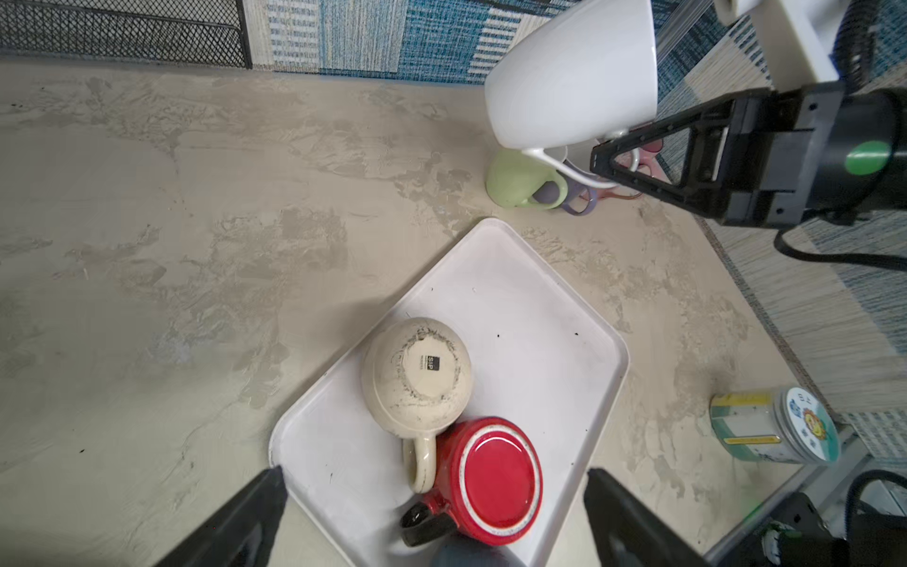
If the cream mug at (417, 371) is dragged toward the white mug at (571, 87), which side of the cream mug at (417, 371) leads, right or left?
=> Right.
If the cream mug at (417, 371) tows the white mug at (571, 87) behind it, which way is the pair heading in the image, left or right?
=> Left.
